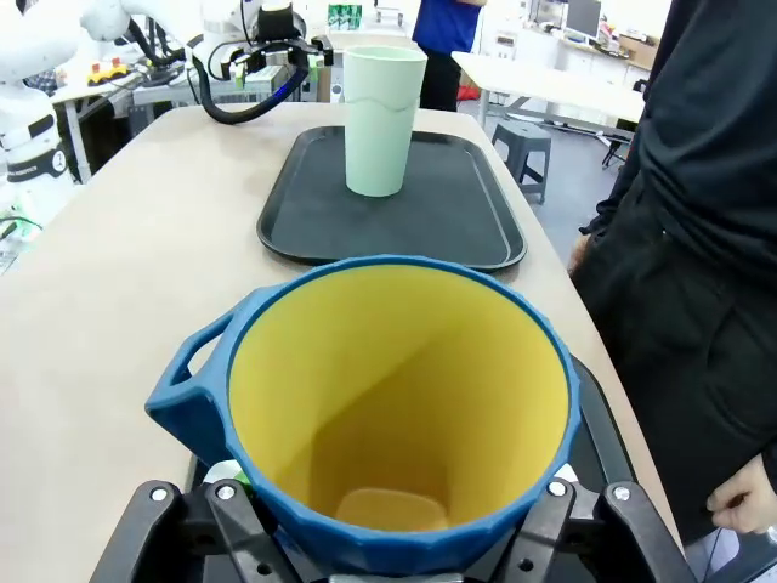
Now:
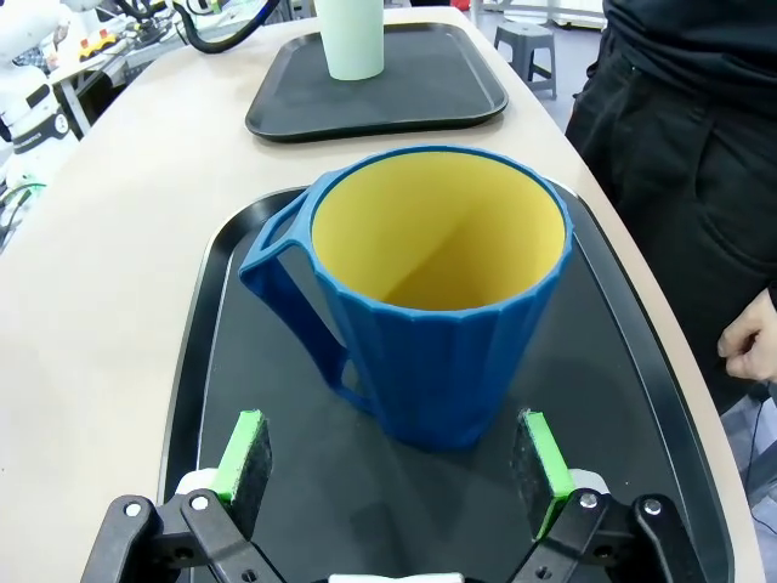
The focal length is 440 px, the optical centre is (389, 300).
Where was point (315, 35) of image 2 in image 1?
[334, 129]
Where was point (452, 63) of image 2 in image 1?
[471, 187]
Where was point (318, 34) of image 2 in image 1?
[340, 130]
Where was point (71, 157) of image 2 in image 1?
[62, 211]
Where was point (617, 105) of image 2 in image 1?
[639, 263]
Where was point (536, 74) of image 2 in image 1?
[527, 176]
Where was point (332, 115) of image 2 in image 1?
[347, 235]
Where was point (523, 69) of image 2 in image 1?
[516, 171]
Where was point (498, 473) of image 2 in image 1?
out of view
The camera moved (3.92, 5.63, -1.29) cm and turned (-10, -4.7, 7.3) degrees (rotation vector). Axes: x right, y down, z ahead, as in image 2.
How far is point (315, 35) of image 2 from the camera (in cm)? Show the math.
In image 1: (334, 129)
Lens distortion: too large to triangulate
Depth ≈ 58.8 cm
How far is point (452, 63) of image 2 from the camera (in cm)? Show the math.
In image 1: (471, 187)
Lens distortion: too large to triangulate
Depth ≈ 49.2 cm
